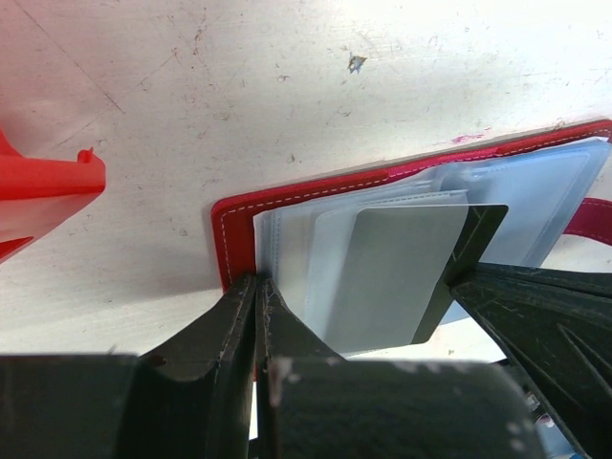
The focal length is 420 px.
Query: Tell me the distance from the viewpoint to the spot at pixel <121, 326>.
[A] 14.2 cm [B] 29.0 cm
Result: [A] 14.2 cm
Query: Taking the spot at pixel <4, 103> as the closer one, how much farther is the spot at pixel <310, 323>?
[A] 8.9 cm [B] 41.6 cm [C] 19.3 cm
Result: [A] 8.9 cm
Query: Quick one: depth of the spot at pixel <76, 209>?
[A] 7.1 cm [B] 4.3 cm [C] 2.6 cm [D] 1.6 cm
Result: [A] 7.1 cm
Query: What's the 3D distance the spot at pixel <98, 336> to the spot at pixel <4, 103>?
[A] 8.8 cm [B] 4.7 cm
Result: [A] 8.8 cm
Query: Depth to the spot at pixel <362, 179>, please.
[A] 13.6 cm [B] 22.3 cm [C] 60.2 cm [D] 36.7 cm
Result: [A] 13.6 cm
